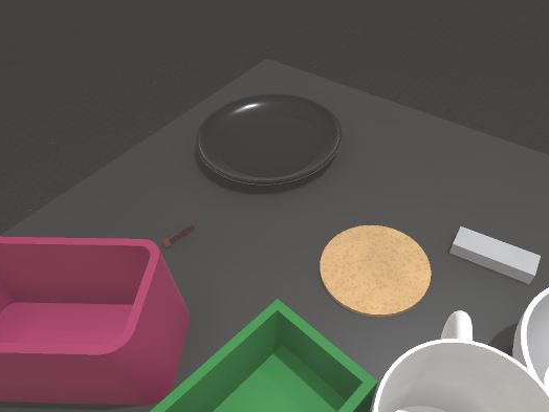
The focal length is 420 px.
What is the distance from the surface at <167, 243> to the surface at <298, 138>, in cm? 20.1
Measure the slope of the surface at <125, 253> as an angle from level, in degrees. 90
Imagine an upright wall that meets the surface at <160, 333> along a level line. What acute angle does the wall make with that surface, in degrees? 0
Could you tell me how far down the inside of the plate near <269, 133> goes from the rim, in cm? 1.5
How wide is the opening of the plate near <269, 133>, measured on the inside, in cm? 16.0
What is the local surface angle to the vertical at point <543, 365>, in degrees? 57
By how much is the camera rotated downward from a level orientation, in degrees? 45
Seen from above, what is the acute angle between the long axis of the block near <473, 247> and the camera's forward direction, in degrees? 52
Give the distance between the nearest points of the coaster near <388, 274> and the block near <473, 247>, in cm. 2.4
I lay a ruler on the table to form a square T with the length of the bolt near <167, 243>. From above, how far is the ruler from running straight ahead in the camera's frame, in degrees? 42
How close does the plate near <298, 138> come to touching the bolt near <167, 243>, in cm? 6.3
